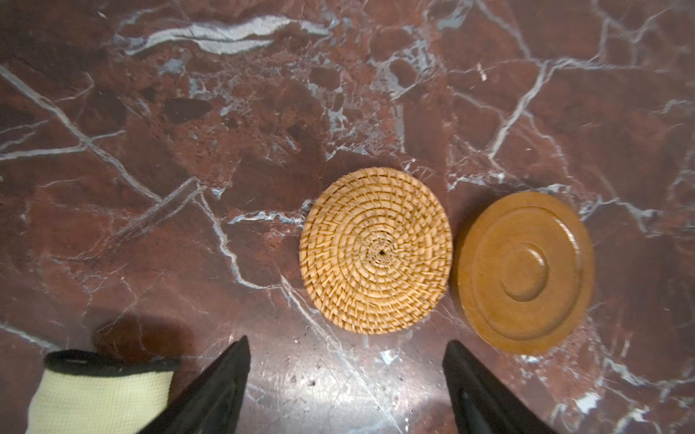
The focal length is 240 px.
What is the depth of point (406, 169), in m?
0.17
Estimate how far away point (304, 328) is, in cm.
16.5
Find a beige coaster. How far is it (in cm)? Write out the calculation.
Location: (375, 245)
Endpoints: (299, 250), (451, 250)
Size in pixels = 451 - 299 = 152 px
True size ≈ 10.6 cm
Depth = focal length × true size / size in pixels = 240 × 10.6 / 152 = 16.7 cm
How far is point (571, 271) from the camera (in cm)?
18.1
